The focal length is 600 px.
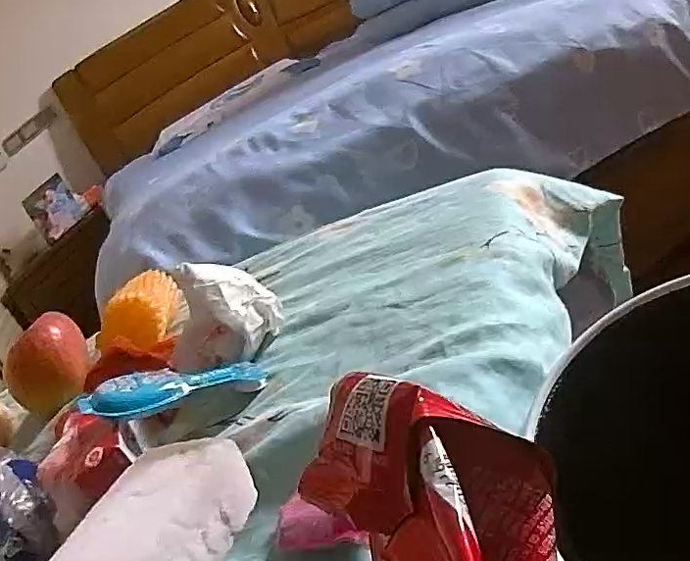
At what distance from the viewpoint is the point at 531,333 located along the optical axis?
0.871 ft

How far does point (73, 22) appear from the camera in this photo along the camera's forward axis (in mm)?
2216

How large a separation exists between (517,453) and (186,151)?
1.666m

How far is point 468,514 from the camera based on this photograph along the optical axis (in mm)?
91

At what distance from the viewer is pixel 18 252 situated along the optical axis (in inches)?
88.80

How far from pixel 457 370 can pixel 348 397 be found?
4.96 inches

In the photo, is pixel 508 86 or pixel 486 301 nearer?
pixel 486 301

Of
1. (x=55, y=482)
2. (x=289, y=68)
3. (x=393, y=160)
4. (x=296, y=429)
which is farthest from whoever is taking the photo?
(x=289, y=68)

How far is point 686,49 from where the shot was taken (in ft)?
2.583

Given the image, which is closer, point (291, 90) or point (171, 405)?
point (171, 405)

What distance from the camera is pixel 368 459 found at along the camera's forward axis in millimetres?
108

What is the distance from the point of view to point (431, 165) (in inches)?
27.08

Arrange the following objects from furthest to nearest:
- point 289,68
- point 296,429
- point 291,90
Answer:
point 289,68
point 291,90
point 296,429

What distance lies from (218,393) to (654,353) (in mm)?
232

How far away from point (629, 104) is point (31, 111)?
2.292 metres

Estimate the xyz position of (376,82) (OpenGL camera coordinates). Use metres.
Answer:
(0.029, 0.247, -0.729)

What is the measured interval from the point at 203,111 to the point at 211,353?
6.700 feet

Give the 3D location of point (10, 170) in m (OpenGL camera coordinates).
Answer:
(-1.405, 0.529, -2.226)

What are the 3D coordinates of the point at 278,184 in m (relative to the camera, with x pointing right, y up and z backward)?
(-0.074, 0.105, -0.658)

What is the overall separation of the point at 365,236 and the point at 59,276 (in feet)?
6.567

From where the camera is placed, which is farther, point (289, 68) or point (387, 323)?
point (289, 68)

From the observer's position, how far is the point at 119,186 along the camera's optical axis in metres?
1.923

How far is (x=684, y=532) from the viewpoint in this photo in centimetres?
26.4
